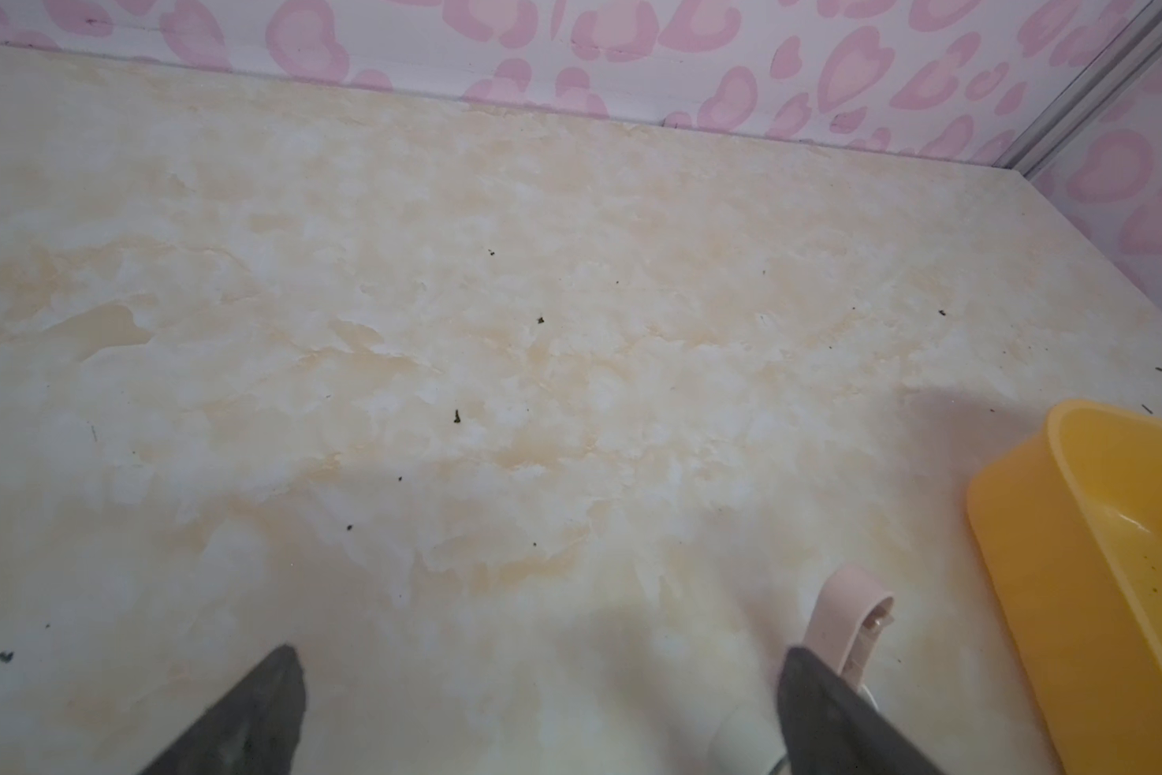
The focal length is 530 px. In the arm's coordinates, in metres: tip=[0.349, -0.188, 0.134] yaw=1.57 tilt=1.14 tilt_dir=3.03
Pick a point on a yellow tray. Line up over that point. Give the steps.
Yellow tray: pixel (1111, 559)
Where the gripper would land: (448, 751)
Gap right in the picture ≈ 0.266 m
Gap up in the picture ≈ 0.059 m
Picture right, in the arm's axes = (cos(yaw), sin(yaw)) = (cos(1.57), sin(1.57)) = (0.001, 1.000)
Picture up, in the arm's axes = (-sin(yaw), cos(yaw)) = (-1.000, 0.001)
Move = gap right * picture right + gap up * picture up = 0.266 * (0.001, 1.000) + 0.059 * (-1.000, 0.001) = (-0.059, 0.266) m
New position = tip + move = (0.349, -0.188) + (-0.059, 0.266) = (0.290, 0.078) m
Distance to move = sqrt((-0.059)^2 + 0.266^2) = 0.272 m
Lined up already (within 0.02 m)? 0.272 >= 0.02, so no
